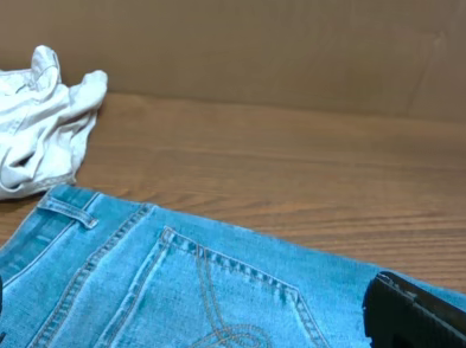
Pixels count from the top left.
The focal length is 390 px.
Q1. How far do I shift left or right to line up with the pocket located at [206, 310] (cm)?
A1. Right by 1.5 centimetres.

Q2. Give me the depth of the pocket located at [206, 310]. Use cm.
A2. 26.3 centimetres.

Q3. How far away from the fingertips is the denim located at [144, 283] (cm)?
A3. 18.8 centimetres.

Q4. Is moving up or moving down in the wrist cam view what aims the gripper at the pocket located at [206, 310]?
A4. Down.

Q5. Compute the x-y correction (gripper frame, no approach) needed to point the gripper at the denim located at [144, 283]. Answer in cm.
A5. Left by 2.9 centimetres, then down by 13.1 centimetres.

